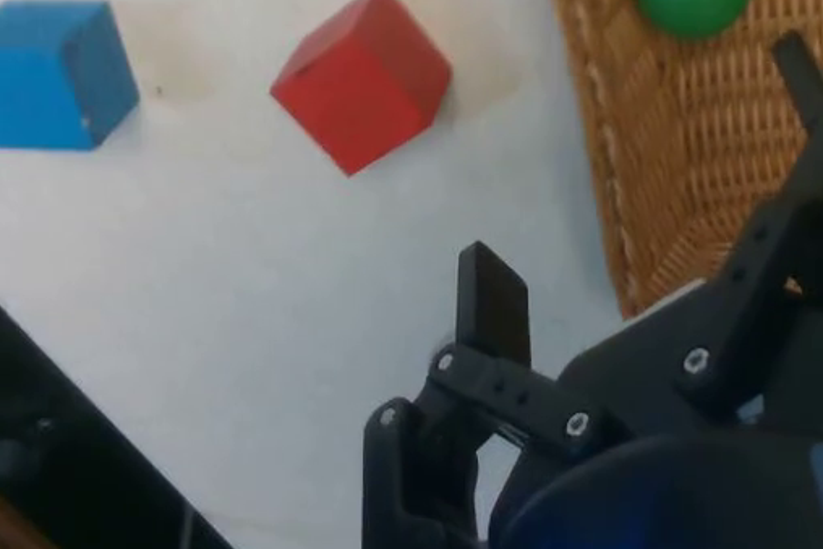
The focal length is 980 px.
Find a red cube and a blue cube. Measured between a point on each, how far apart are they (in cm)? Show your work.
Red cube: pixel (365, 81), depth ≈ 39.3 cm
Blue cube: pixel (67, 88), depth ≈ 41.5 cm
Offset across the image ≈ 12.7 cm
Depth offset = 41.5 − 39.3 = 2.2 cm
Total distance = √(offset across the image² + depth offset²) = √(12.7² + 2.2²) = 12.9 cm
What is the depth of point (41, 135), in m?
0.43
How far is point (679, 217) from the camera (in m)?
0.45
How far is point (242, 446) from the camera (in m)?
0.63
